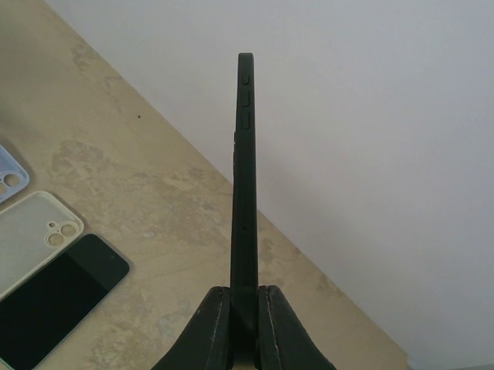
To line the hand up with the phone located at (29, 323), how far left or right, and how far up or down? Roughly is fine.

Left 0.21 metres, down 0.18 metres

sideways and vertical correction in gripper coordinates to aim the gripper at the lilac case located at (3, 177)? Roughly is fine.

Left 0.29 metres, down 0.08 metres

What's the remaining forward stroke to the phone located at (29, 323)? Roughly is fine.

0.15 metres

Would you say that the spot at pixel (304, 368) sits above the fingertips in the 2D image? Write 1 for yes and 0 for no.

0

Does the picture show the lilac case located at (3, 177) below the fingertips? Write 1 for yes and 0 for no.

0

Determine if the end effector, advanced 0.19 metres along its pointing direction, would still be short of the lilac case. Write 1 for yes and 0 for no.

1

